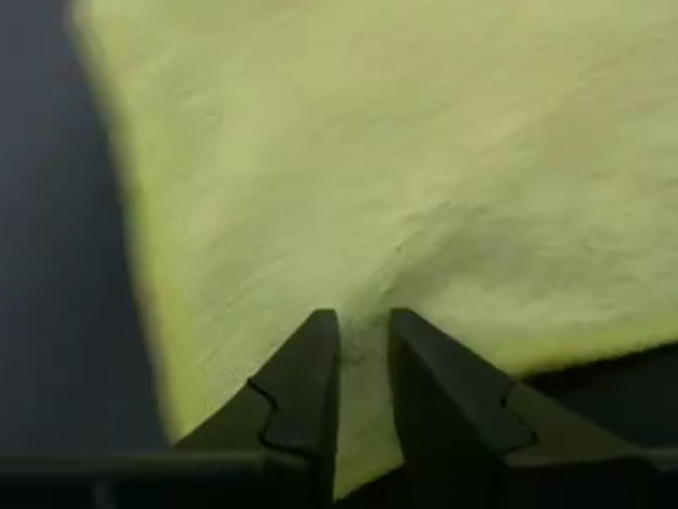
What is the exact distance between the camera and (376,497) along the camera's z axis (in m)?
0.112

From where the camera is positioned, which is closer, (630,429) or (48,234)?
(630,429)

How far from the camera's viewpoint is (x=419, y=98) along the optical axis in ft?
0.430

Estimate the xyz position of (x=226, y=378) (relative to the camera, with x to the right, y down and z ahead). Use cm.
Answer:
(-2.3, 2.6, 11.9)

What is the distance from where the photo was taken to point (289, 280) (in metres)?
0.123

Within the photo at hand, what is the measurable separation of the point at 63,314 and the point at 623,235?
0.131 m

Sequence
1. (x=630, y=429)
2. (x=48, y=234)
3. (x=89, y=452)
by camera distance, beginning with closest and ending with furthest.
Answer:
(x=630, y=429) → (x=89, y=452) → (x=48, y=234)

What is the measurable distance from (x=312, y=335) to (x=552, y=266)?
53 mm

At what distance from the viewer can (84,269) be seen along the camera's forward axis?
0.481 feet

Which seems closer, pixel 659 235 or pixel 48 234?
pixel 659 235

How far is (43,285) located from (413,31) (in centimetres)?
11.4

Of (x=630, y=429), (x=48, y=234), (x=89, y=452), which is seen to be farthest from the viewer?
(x=48, y=234)

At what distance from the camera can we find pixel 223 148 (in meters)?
0.137

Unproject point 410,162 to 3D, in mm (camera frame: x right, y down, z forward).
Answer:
(15, -20, 126)

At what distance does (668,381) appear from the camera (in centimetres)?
10.6

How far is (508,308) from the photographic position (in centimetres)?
11.5

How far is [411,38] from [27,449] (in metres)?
0.135

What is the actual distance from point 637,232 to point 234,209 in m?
0.084

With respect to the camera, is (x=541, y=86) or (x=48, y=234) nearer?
(x=541, y=86)

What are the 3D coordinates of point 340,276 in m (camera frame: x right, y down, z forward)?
(0.000, 0.005, 0.121)

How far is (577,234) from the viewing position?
115mm

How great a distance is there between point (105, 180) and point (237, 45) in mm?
51

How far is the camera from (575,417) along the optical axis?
0.221 ft
